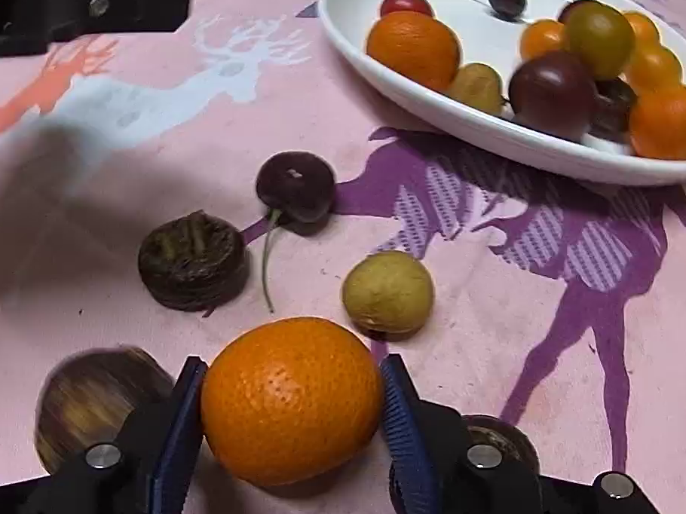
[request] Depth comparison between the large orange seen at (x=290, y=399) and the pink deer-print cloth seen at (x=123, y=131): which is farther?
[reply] The pink deer-print cloth lies farther out.
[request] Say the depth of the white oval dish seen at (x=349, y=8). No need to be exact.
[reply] The depth is 10in.
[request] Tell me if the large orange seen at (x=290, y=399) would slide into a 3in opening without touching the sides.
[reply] Yes
